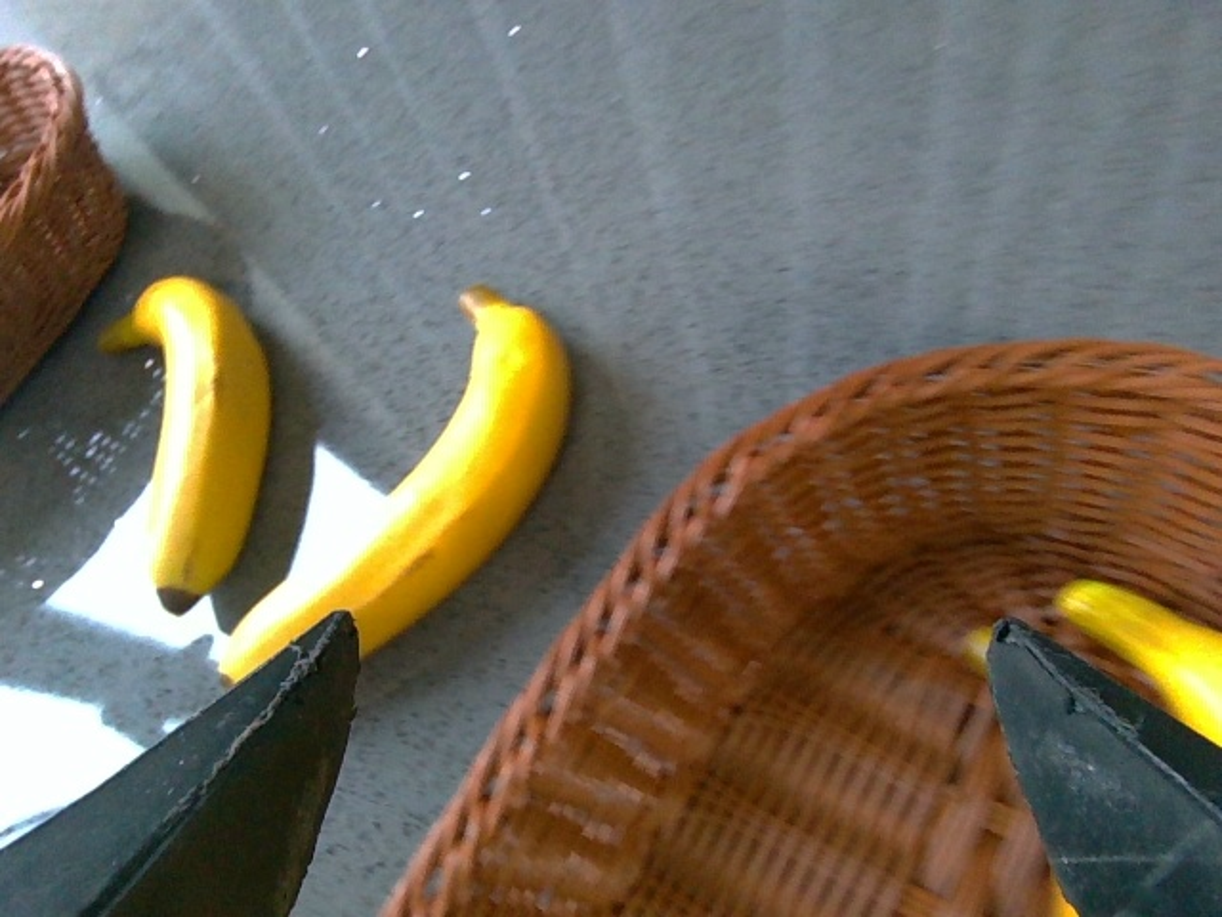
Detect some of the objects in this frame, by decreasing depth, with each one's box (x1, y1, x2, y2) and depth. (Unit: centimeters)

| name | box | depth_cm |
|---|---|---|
| brown wicker basket | [0, 46, 126, 403] | 35.6 |
| yellow banana | [99, 277, 271, 613] | 28.8 |
| yellow banana | [220, 287, 571, 682] | 26.3 |
| brown wicker basket | [384, 340, 1222, 917] | 22.5 |
| yellow banana | [1056, 581, 1222, 745] | 18.9 |

